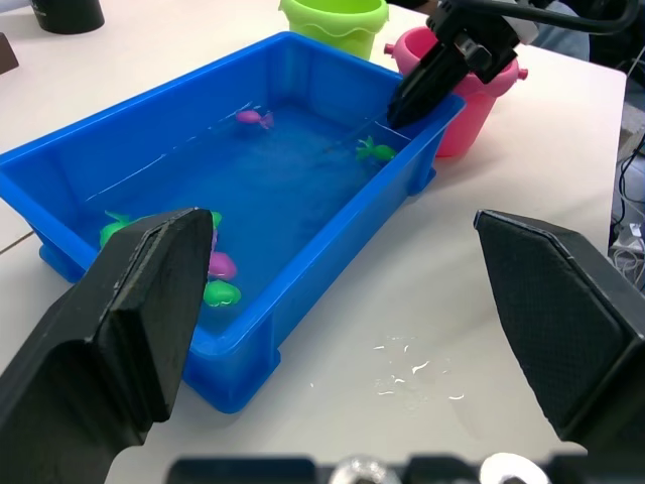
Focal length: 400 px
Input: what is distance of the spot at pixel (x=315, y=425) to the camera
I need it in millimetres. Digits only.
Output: 225
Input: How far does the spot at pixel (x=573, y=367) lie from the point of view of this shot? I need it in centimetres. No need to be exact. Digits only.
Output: 6
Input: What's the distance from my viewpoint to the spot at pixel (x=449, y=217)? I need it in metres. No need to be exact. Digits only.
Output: 0.36
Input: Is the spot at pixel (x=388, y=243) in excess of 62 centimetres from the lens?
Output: no
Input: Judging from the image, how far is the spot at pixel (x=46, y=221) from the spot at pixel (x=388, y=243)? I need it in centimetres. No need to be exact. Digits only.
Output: 23
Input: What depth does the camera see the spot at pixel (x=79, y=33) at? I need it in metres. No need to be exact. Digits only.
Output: 0.54
